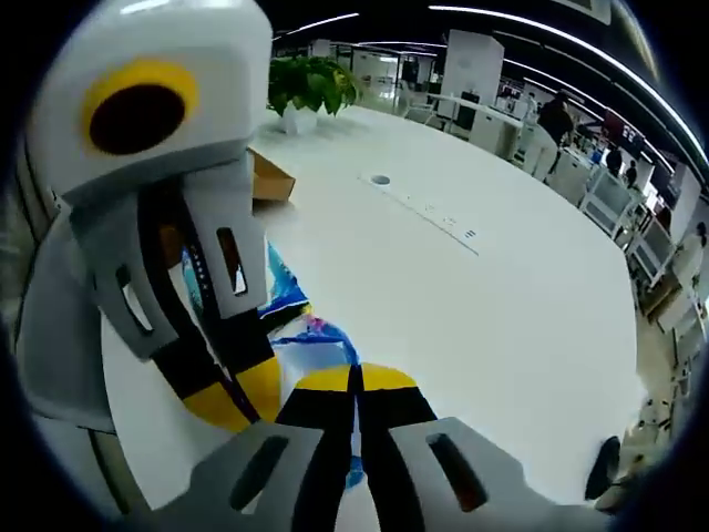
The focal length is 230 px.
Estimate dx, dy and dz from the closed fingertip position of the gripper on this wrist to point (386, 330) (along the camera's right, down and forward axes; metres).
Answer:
(0.021, 0.018, 0.112)

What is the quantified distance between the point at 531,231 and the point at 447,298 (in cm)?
30.1

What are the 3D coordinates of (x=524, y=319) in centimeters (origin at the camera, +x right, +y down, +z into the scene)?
(22.7, 7.8, 24.7)

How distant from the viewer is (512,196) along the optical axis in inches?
18.79

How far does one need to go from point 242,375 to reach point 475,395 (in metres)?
0.220

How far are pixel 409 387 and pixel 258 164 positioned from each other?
49.6cm

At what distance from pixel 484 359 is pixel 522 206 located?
426mm

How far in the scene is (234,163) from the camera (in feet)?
0.245

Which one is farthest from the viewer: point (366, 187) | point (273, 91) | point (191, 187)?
point (273, 91)

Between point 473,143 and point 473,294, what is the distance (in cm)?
303.7

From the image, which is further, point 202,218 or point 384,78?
point 384,78

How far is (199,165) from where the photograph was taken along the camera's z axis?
61mm

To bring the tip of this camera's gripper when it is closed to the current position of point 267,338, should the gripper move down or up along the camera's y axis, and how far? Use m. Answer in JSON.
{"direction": "up", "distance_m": 0.024}

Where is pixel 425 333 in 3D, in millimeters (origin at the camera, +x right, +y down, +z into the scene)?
(76, 78, 239)

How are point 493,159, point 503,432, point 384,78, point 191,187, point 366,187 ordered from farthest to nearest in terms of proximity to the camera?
point 384,78 → point 493,159 → point 366,187 → point 503,432 → point 191,187

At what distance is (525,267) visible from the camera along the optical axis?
1.025ft

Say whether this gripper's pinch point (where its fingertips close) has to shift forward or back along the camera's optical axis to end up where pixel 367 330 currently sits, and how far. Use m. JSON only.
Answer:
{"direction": "forward", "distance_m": 0.111}

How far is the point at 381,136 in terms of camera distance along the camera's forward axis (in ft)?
2.257

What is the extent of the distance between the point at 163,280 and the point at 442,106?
4893mm

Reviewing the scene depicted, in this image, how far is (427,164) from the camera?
0.544 m

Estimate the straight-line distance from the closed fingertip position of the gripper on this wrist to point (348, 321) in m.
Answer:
0.120

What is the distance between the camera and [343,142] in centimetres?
63.0

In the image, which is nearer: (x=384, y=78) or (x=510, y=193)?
(x=510, y=193)

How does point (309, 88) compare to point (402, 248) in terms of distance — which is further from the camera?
point (309, 88)

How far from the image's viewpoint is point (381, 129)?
761 mm

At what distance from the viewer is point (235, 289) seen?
8.3 cm

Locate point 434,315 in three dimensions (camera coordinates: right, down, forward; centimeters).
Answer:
(9.1, 6.2, 25.4)
